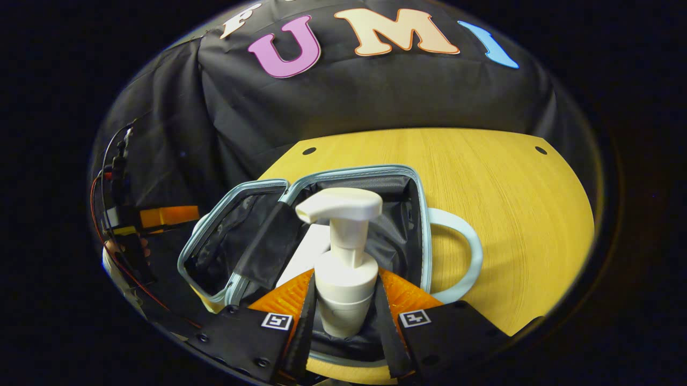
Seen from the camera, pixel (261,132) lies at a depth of sixty-nine centimetres.
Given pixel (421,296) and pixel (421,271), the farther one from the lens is pixel (421,271).
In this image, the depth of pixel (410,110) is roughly fifty-one centimetres.
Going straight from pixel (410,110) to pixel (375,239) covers fifty-four centimetres.
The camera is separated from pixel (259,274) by twenty-one centimetres.
